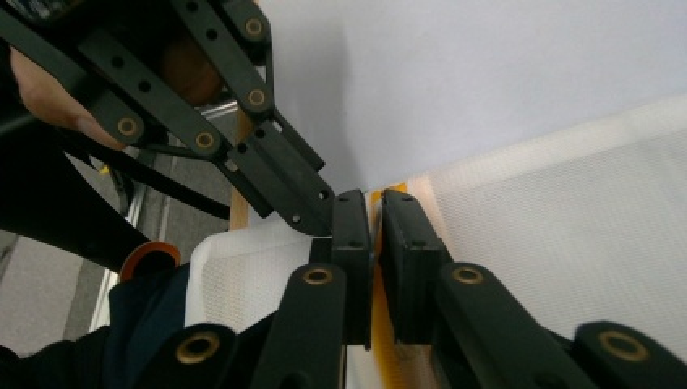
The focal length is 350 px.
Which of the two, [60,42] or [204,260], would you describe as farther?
[204,260]

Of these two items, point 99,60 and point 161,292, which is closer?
point 99,60

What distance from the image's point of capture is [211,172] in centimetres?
101.4

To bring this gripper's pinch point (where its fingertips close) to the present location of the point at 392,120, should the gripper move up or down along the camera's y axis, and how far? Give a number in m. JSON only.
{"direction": "up", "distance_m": 0.037}

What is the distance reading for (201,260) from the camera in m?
0.139

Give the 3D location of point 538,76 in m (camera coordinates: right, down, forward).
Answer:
(0.074, -0.045, 0.133)

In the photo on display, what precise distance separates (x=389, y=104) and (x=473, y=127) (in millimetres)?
36

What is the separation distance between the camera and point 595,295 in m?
0.094

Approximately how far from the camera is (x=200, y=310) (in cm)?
13.2

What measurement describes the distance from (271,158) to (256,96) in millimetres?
20

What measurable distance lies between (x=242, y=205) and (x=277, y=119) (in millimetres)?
53

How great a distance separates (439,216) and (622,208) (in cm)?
5.2

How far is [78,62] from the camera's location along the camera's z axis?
0.327 feet

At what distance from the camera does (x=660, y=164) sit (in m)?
0.104

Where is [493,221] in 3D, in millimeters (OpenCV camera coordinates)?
(48, 9, 112)

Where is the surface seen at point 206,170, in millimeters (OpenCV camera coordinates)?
(-397, -68, 1025)

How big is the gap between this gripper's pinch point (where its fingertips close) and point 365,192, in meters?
0.020

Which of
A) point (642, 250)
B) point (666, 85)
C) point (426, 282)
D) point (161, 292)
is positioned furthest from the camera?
point (161, 292)

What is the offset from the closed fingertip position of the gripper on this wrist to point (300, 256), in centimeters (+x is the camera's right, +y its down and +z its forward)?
(-2.4, 1.6, 1.7)

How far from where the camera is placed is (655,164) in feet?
0.342

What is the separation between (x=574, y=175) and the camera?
0.111 m

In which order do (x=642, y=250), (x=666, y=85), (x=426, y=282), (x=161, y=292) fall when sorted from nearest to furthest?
(x=426, y=282), (x=642, y=250), (x=666, y=85), (x=161, y=292)

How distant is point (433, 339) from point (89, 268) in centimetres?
127.6

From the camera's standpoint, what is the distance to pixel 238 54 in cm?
10.6

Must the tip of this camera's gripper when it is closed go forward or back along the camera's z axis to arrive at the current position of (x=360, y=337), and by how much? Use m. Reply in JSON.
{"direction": "back", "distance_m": 0.043}

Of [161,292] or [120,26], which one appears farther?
[161,292]

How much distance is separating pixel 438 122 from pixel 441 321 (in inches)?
3.60
